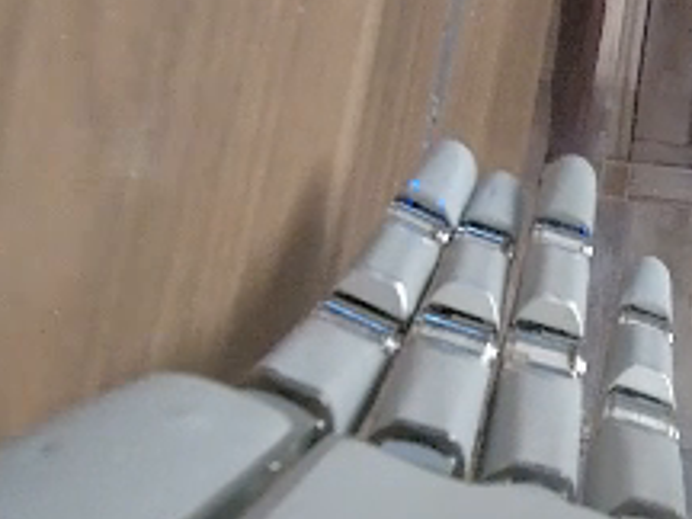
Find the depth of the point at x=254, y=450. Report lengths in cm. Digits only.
7.5
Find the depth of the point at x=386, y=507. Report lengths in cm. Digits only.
7.0
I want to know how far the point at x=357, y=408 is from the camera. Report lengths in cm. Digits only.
9.7
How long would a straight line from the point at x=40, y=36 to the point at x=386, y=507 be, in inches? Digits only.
2.2
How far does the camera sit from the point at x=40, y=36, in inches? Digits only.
3.5
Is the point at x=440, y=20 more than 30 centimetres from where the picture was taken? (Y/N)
N
